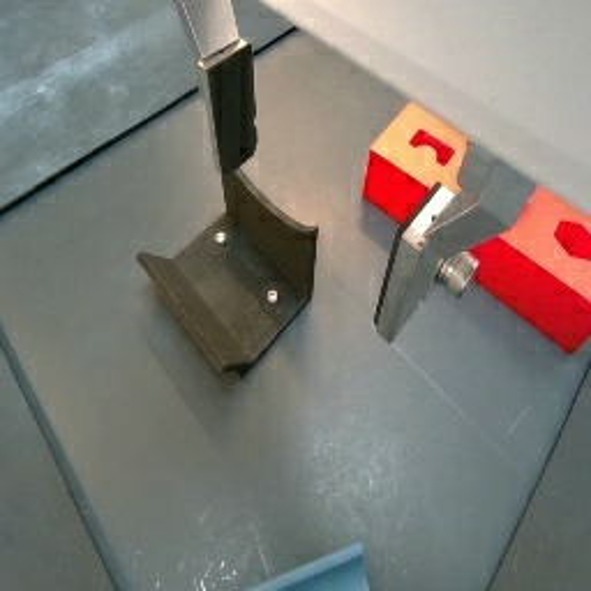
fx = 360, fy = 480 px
Tell me the distance from the camera to point <472, 361>. (in cm)
Answer: 31.6 cm
For this image, is the red board at <550, 275> less than 10 cm away from the camera? True or false?
Answer: False
What's the camera's distance to the fixture at <234, 289>, in cm?
Answer: 33.8 cm
In the actual world, the red board at <550, 275> is how far from the fixture at <234, 289>, in cm?
Answer: 27.3 cm
Find the distance between point <502, 151> and point <525, 527>. (in cm)
Answer: 26.3 cm
Tell me the distance between point <398, 398> and point <566, 294>. (in cm)
Answer: 15.4 cm
Say the depth of point <566, 294>. (in cm)
Answer: 29.7 cm
